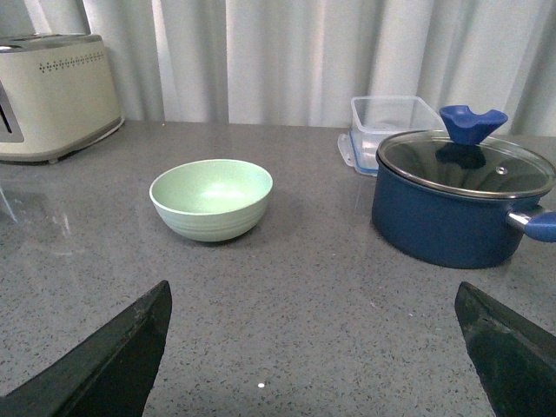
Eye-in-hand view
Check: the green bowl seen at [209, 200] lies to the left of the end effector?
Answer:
Yes.
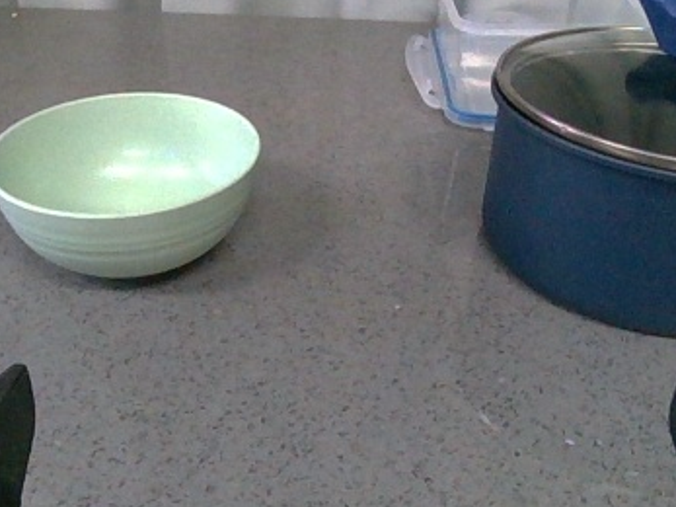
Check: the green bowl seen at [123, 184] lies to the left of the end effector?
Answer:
Yes.
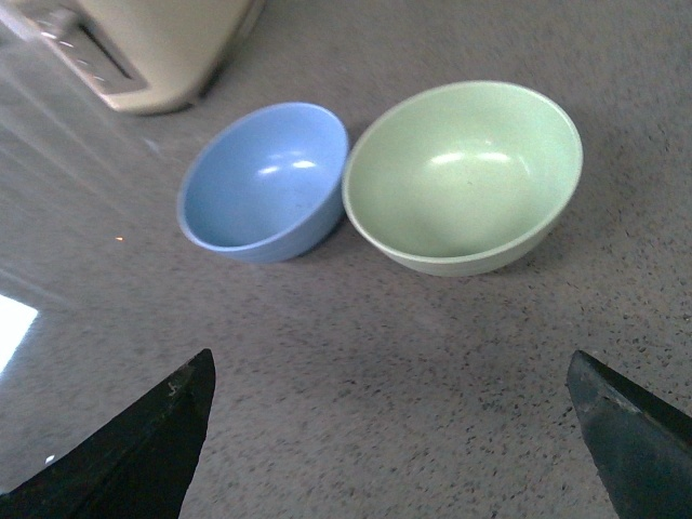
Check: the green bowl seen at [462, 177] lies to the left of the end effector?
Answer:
No.
